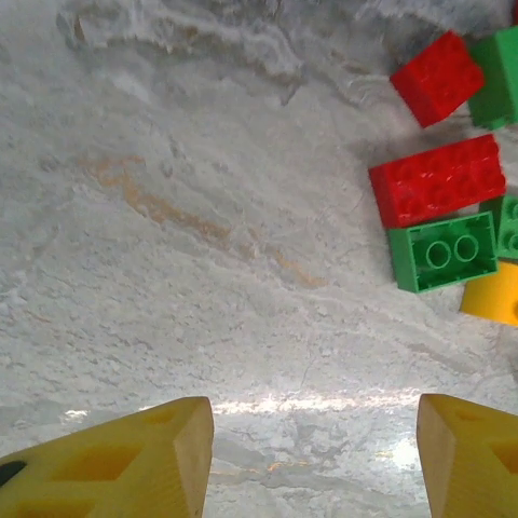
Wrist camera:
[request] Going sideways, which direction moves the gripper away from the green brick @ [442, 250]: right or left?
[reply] Left.
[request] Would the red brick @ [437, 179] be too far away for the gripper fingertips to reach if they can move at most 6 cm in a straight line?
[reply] Yes.
